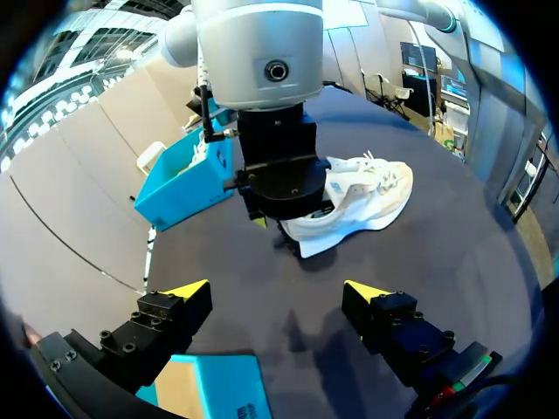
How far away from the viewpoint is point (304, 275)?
0.308 metres

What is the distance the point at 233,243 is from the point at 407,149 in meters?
0.518

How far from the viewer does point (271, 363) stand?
22.5 centimetres

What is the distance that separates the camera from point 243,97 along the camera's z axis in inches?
4.11

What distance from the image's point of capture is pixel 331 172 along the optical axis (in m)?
0.300

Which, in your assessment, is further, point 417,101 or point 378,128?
point 417,101

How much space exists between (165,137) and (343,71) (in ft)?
8.196

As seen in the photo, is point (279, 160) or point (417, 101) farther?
point (417, 101)

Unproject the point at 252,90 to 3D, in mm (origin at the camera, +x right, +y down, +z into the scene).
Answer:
(-16, -81, 100)

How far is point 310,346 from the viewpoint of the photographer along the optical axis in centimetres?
22.9

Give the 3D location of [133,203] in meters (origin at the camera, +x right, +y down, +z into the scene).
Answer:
(-1.677, -0.120, 1.666)

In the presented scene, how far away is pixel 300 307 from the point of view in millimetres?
274

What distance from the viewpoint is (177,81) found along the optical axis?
5.565ft

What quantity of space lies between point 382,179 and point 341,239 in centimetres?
12.7

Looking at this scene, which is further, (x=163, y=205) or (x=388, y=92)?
(x=388, y=92)

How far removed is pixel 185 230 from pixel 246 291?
294 millimetres

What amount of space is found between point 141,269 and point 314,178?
1.979 m

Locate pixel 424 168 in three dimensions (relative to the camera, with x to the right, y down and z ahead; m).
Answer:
(0.363, -0.115, 0.342)

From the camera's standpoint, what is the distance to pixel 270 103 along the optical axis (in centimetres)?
10.9

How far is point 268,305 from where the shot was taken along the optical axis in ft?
0.963

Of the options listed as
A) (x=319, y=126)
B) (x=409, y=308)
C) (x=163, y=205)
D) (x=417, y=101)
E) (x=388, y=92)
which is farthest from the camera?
(x=417, y=101)

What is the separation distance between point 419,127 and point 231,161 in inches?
88.84

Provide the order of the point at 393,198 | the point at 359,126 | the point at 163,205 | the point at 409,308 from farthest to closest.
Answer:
the point at 359,126 → the point at 163,205 → the point at 393,198 → the point at 409,308
